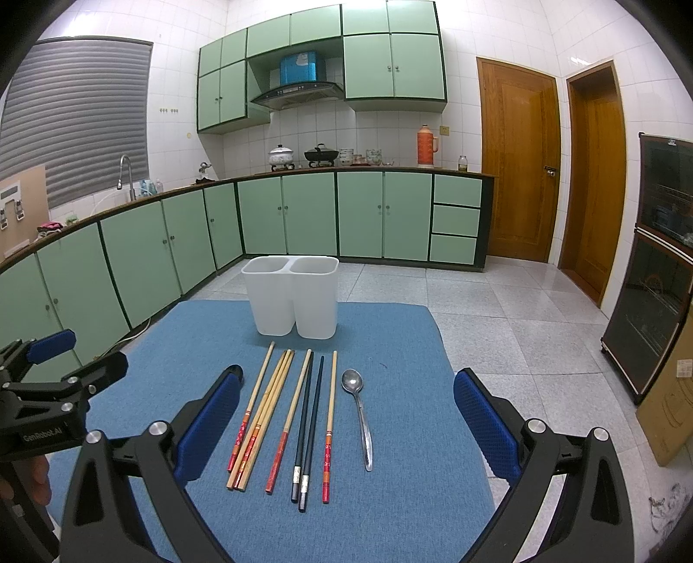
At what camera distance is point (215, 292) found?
5.893 ft

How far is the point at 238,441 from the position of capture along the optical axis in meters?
0.254

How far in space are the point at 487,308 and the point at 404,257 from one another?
2.703 feet

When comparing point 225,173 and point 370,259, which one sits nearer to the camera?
point 370,259

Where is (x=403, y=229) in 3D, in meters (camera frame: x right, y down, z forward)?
(0.439, -0.502, 1.987)

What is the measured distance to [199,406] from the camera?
0.077m

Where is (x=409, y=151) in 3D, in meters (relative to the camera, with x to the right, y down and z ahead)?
(0.586, -1.323, 2.163)

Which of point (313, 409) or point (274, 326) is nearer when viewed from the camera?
point (313, 409)

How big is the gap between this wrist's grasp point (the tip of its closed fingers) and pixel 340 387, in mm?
233

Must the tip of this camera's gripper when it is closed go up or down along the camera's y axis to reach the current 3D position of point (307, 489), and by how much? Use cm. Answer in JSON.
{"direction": "down", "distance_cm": 15.5}

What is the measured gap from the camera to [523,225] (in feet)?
7.169

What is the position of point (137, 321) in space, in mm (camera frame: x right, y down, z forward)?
(-1290, 167, 1259)

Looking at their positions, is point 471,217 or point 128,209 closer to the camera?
point 128,209

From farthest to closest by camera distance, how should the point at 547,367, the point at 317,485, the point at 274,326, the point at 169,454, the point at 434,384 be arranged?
the point at 547,367 → the point at 274,326 → the point at 434,384 → the point at 317,485 → the point at 169,454

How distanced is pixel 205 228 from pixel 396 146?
5.961 feet

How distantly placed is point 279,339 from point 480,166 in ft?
8.132

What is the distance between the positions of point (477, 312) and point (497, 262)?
1094 millimetres

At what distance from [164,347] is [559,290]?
96.38 inches

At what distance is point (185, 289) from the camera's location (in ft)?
5.477

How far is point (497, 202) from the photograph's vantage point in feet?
7.099

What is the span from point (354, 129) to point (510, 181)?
1.586m

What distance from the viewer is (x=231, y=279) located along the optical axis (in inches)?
78.78

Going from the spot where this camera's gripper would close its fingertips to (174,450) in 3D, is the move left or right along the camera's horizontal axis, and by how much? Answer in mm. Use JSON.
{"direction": "left", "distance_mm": 52}

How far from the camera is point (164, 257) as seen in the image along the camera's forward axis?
56.71 inches

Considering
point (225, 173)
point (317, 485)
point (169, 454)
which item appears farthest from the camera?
point (225, 173)

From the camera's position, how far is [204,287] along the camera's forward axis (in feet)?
6.176

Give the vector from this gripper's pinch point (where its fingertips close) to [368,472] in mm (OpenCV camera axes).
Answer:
(22, 146, 99)
